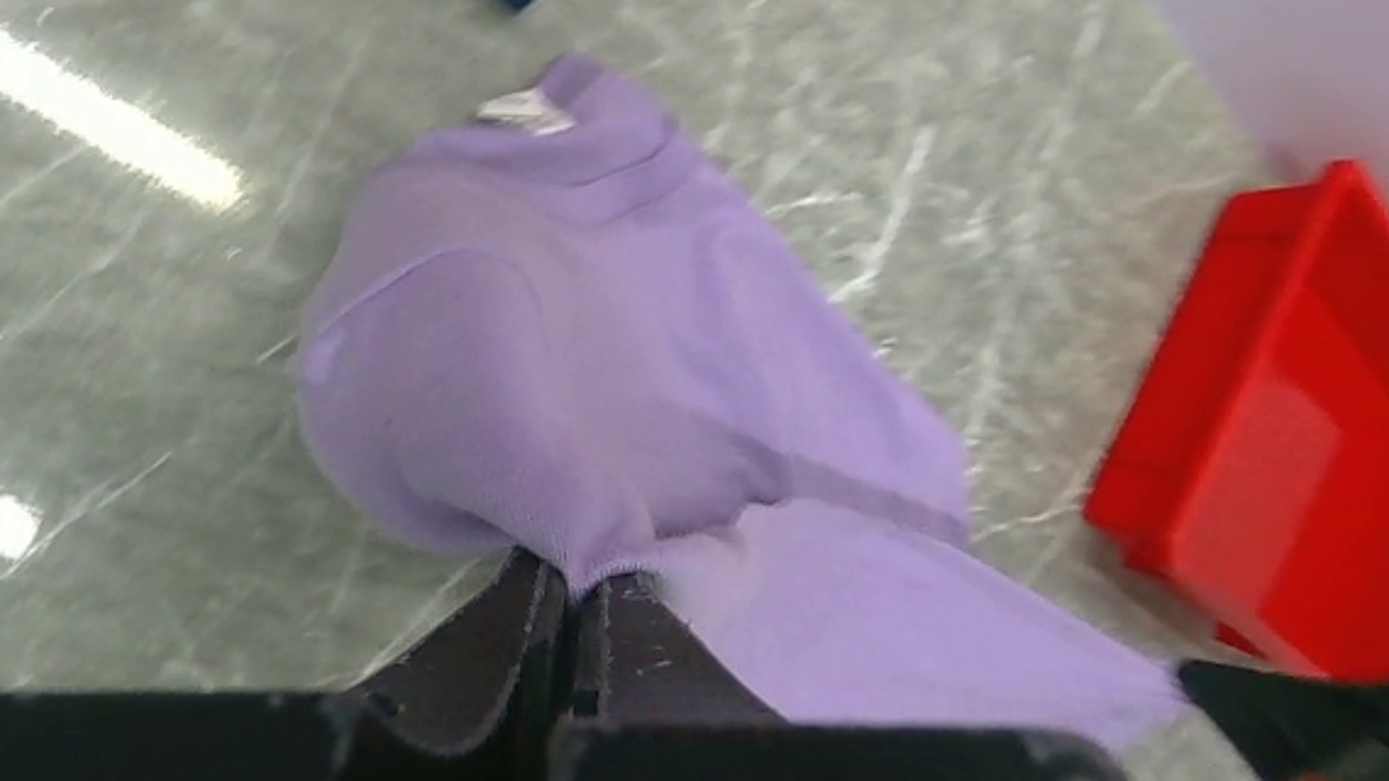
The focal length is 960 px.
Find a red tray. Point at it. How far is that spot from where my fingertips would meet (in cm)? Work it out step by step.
Where the fingertips would meet: pixel (588, 532), depth ≈ 14.9 cm
Red tray: pixel (1255, 472), depth ≈ 73.9 cm
Forward = object depth - fingertip depth = 73.9 - 14.9 = 59.0 cm
Right of the fingertips ≈ 49.8 cm
Down from the fingertips ≈ 2.4 cm
Distance = sqrt(forward^2 + right^2 + down^2) = sqrt(59.0^2 + 49.8^2 + 2.4^2) = 77.2 cm
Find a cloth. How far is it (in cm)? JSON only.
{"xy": [572, 357], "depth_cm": 42.5}
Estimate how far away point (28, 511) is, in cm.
35.6
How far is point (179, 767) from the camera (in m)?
0.032
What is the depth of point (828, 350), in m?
0.509
